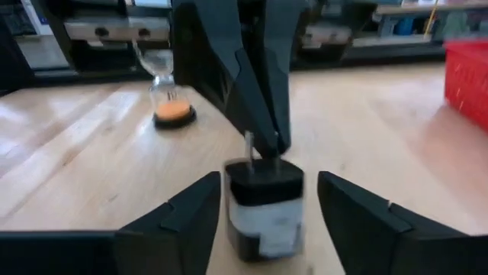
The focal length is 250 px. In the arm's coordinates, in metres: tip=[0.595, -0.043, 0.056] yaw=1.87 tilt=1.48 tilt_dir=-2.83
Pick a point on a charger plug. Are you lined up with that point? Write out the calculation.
Charger plug: pixel (263, 206)
Spot straight below the gripper: (269, 181)
Gap right in the picture: about -0.003 m
Gap up in the picture: about -0.014 m
Picture right, in the arm's axes = (cos(yaw), sin(yaw)) = (cos(1.87), sin(1.87)) = (-0.295, 0.956)
Picture up, in the arm's axes = (-sin(yaw), cos(yaw)) = (-0.956, -0.295)
Move = gap right * picture right + gap up * picture up = -0.003 * (-0.295, 0.956) + (-0.014) * (-0.956, -0.295) = (0.014, 0.001) m
New position = tip + move = (0.595, -0.043) + (0.014, 0.001) = (0.609, -0.042) m
Distance to move = sqrt(0.014^2 + 0.001^2) = 0.014 m
Lined up (within 0.02 m)? 0.014 < 0.02, so yes
